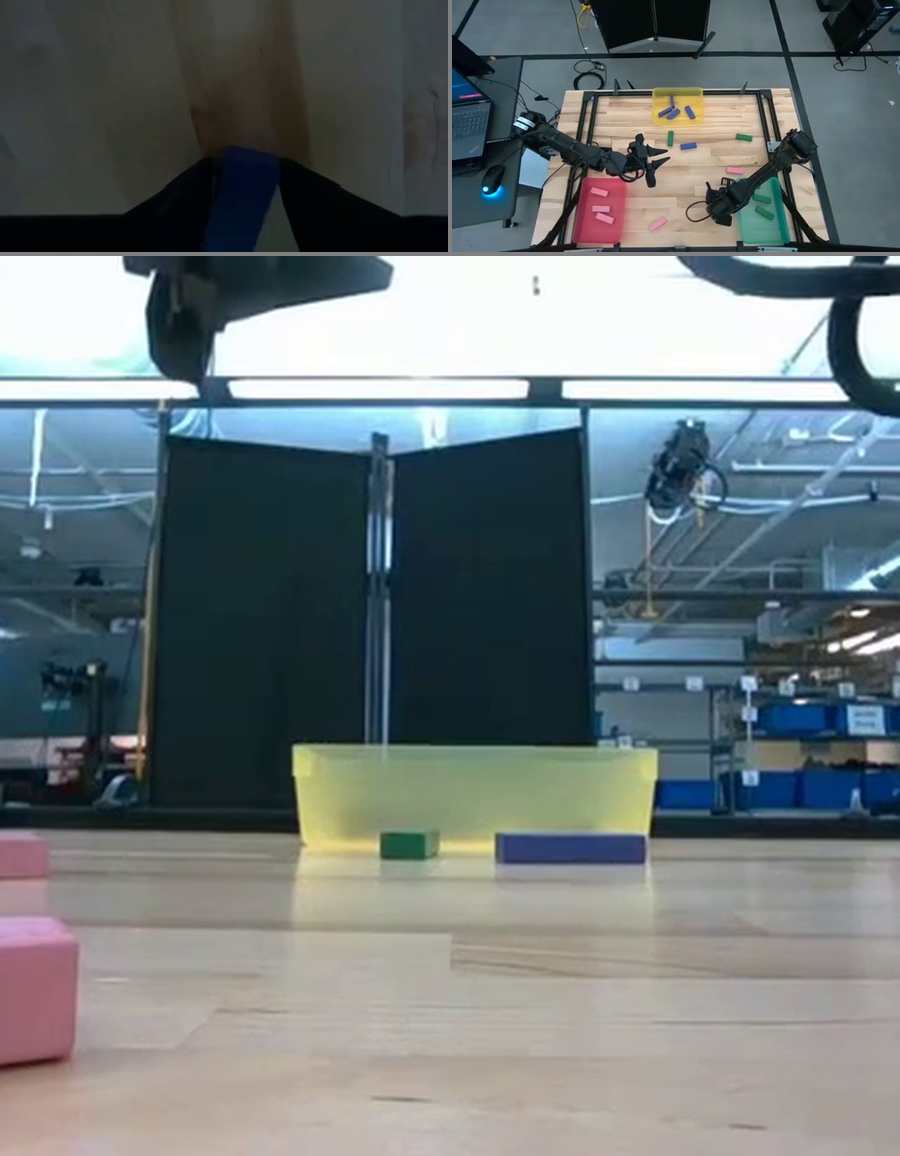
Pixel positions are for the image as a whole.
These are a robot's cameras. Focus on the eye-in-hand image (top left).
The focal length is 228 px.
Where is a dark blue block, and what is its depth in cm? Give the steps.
Position in the image: (241, 192)
Edges: (215, 198), (268, 209)
Size in pixels = √((268 - 215)² + (209 - 198)²) = 54 px
Physical size ≈ 2.4 cm
Depth = focal length × physical size / size in pixels = 228 × 2.4 / 54 = 10.1 cm
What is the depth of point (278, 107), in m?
0.10
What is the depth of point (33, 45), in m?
0.09
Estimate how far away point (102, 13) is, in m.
0.09
